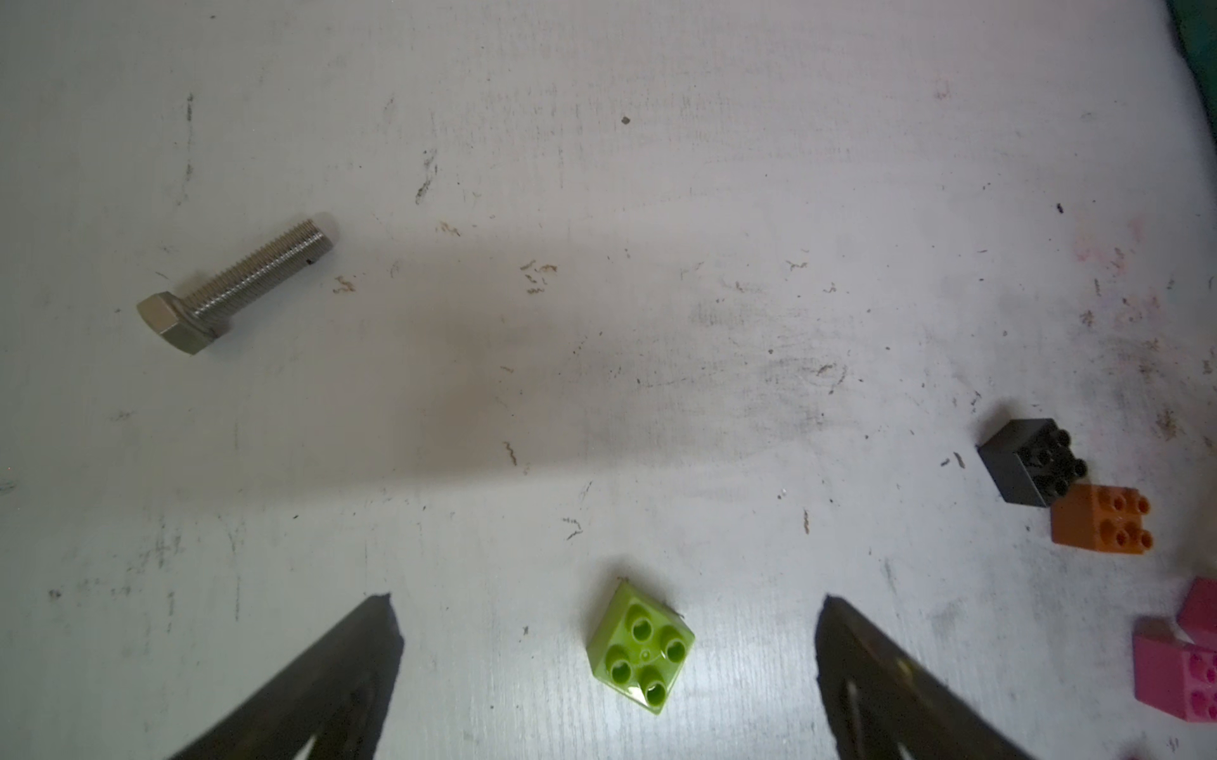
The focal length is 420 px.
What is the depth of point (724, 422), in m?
0.206
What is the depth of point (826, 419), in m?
0.216
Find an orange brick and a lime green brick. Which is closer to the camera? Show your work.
Orange brick: at (1096, 513), depth ≈ 21.9 cm
Lime green brick: at (639, 645), depth ≈ 16.7 cm
Compare the depths: 16.7 < 21.9
Answer: lime green brick
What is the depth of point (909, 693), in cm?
6.6
